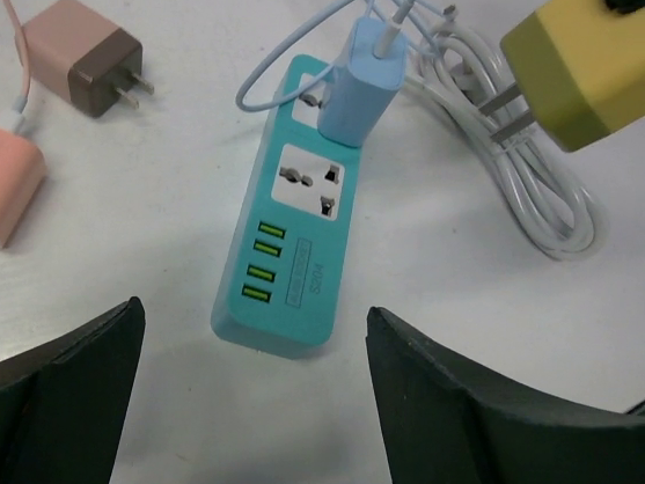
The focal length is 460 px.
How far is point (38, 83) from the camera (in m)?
0.226
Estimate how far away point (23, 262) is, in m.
0.194
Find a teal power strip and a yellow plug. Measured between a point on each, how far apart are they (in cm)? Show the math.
Teal power strip: pixel (278, 293), depth ≈ 19.3 cm
Yellow plug: pixel (577, 52), depth ≈ 12.5 cm
Offset across the image ≈ 10.9 cm
Depth offset = 19.3 - 12.5 = 6.8 cm
Straight-line distance = √(offset across the image² + depth offset²) = √(10.9² + 6.8²) = 12.8 cm
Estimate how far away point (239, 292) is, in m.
0.188
